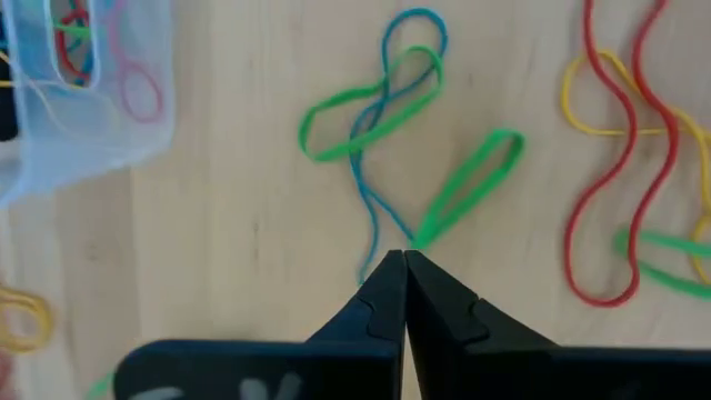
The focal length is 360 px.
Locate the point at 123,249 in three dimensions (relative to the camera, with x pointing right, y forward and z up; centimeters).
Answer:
(-13.7, 20.9, -2.6)

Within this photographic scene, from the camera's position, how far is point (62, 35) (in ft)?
0.596

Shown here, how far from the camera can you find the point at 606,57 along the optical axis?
0.153 meters

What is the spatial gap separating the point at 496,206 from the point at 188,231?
0.164 metres

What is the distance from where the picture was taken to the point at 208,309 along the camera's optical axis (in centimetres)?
21.0

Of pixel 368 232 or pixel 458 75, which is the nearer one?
pixel 458 75

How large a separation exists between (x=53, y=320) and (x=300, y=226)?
7.09 inches

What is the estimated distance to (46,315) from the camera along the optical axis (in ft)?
0.746

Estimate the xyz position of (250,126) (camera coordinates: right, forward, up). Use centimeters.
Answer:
(-5.5, 18.2, 4.0)

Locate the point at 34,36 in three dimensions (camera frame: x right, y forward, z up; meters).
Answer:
(-0.162, 0.178, 0.084)

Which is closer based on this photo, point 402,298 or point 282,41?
point 402,298

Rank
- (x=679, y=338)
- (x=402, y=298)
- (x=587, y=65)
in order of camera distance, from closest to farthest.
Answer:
(x=402, y=298) → (x=587, y=65) → (x=679, y=338)

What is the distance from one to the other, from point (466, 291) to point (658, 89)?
0.487 ft

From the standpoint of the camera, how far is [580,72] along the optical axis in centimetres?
15.6

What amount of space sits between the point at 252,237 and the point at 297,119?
0.223ft

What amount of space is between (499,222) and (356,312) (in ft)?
0.426

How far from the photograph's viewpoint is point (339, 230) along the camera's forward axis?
0.188 metres

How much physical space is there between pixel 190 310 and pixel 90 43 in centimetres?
15.3

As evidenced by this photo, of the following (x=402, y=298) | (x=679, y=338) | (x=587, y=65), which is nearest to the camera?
(x=402, y=298)

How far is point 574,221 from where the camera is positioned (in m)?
0.170

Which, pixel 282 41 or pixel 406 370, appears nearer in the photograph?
pixel 282 41

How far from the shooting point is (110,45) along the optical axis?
0.181m

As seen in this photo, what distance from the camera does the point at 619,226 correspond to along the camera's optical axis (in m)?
0.168
